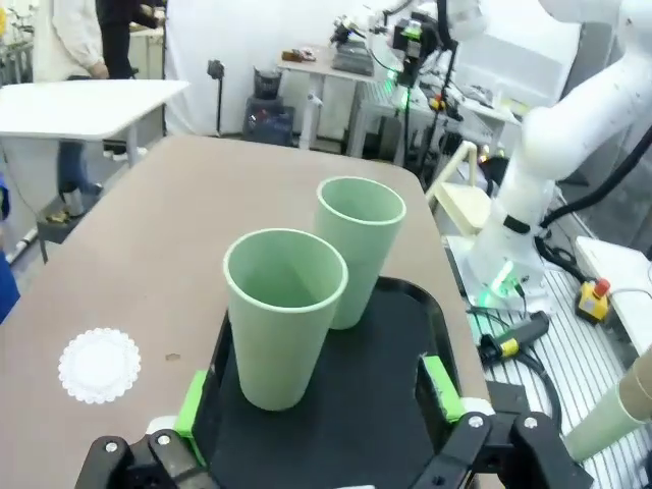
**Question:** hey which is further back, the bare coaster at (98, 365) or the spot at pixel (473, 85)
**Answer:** spot at pixel (473, 85)

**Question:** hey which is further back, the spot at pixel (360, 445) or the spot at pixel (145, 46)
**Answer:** spot at pixel (145, 46)

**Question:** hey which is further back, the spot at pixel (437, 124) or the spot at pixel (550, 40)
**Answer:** spot at pixel (550, 40)

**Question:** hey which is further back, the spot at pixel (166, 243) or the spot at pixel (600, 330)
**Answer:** spot at pixel (600, 330)

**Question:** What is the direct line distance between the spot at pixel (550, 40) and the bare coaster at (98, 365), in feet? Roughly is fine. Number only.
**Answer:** 13

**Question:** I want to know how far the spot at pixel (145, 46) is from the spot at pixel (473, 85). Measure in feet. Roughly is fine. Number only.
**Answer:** 8

